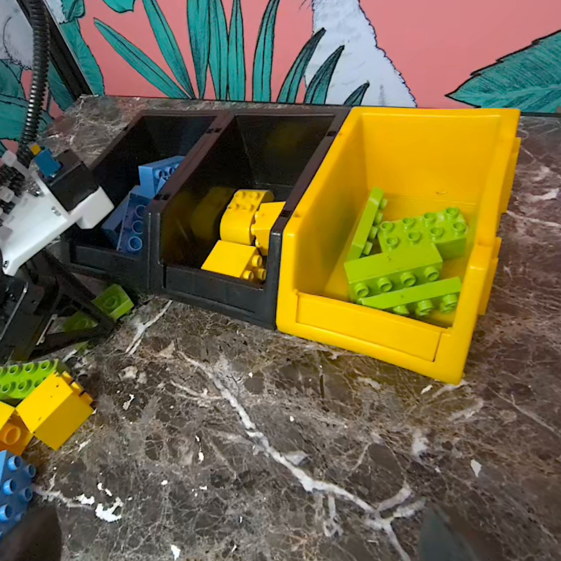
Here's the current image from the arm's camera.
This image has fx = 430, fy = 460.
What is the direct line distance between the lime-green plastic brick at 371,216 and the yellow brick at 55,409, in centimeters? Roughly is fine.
roughly 28 cm
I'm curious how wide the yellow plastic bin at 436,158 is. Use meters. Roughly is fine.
About 0.12 m.
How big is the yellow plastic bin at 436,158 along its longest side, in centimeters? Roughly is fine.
Roughly 18 cm.
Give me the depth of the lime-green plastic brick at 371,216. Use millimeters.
Looks like 334 mm.
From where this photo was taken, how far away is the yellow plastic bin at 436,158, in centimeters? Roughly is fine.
The yellow plastic bin at 436,158 sits about 34 cm away.
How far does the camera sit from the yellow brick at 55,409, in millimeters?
The yellow brick at 55,409 sits about 322 mm away.
